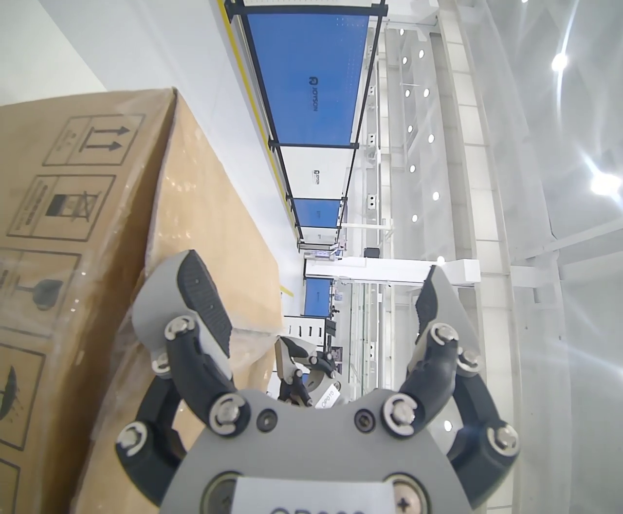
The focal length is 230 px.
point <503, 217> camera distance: 4.80 m.
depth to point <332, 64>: 1.94 m.
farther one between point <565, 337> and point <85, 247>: Point <565, 337>.
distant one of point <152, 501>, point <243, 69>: Point <243, 69>.
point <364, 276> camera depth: 5.54 m.
